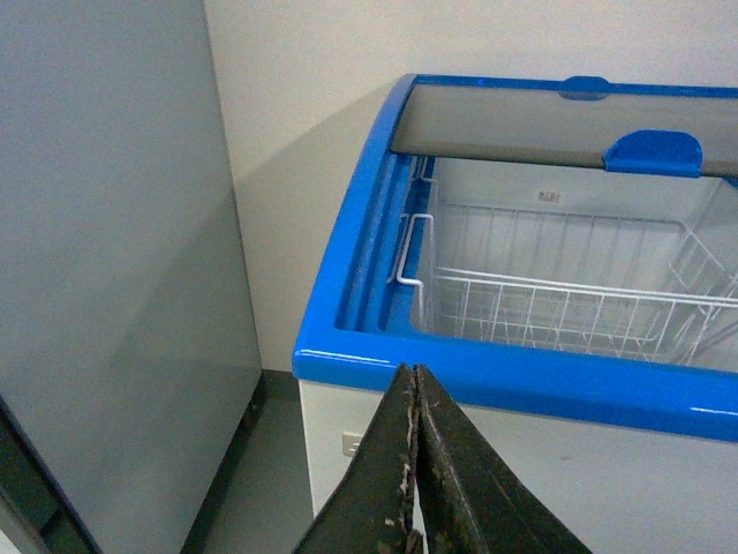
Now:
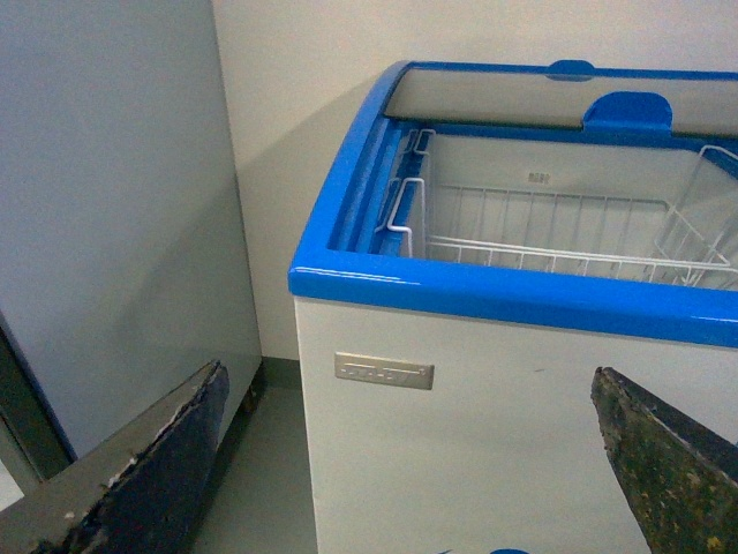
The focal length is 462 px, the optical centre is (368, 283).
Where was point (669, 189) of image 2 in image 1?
[686, 211]
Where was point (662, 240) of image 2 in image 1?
[677, 263]
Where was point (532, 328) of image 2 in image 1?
[556, 420]
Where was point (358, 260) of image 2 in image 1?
[365, 341]
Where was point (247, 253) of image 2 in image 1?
[246, 266]
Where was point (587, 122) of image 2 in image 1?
[609, 162]
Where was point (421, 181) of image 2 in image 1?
[430, 218]
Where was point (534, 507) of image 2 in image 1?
out of view
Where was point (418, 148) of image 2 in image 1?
[424, 174]
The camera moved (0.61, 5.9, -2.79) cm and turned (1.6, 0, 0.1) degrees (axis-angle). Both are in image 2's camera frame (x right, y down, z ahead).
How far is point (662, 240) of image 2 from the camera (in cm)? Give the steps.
Same point in image 1: (677, 263)
Lens distortion: small
With the camera's turn undone = (677, 263) rotated by (-1.6, 0, -0.1) degrees = (677, 275)
Parallax in y = 275 − 240 = 35 px
Pixels from centre = 275 − 283 = -8 px
Depth = (focal length × move down − pixels from centre × move ahead) / parallax = (462 × 5.9 − (-8) × (-2.79)) / 35 = (2725.8 − 22.32) / 35 = 2703.48 / 35 = 77.2 cm
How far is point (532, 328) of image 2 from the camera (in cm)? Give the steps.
Same point in image 1: (556, 420)
Lens distortion: small
With the camera's turn undone = (556, 420) rotated by (-1.6, 0, -0.1) degrees = (558, 434)
Parallax in y = 434 − 328 = 106 px
Pixels from centre = 434 − 283 = 151 px
Depth = (focal length × move down − pixels from centre × move ahead) / parallax = (462 × 5.9 − 151 × (-2.79)) / 106 = (2725.8 − (-421.29)) / 106 = 3147.09 / 106 = 29.7 cm
